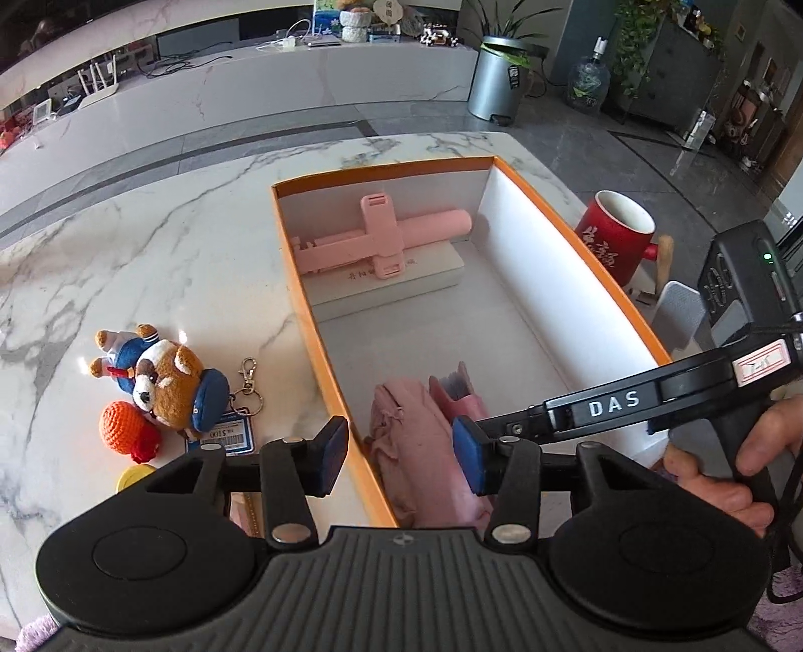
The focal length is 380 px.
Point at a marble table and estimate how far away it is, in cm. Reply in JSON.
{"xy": [150, 240], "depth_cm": 37.4}
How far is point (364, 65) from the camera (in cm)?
136.3
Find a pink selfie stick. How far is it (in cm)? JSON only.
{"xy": [371, 235], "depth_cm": 31.0}
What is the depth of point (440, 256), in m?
0.357
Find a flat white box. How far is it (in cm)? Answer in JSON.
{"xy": [426, 281], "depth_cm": 35.0}
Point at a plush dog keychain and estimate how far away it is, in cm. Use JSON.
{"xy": [170, 381], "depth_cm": 22.8}
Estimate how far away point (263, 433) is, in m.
0.274
